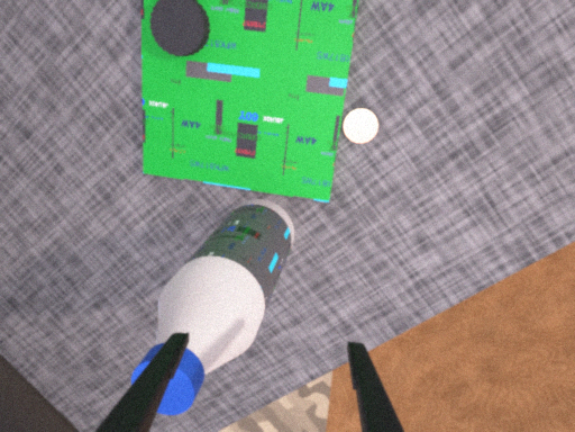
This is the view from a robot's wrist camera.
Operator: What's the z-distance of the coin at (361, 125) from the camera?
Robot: 32.2 cm.
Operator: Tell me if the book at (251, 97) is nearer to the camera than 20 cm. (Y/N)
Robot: N.
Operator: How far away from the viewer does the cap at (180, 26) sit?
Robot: 30.0 cm.
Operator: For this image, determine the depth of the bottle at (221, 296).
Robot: 22.7 cm.
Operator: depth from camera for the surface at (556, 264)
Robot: 85.5 cm.
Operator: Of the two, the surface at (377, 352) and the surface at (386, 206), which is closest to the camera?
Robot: The surface at (386, 206).
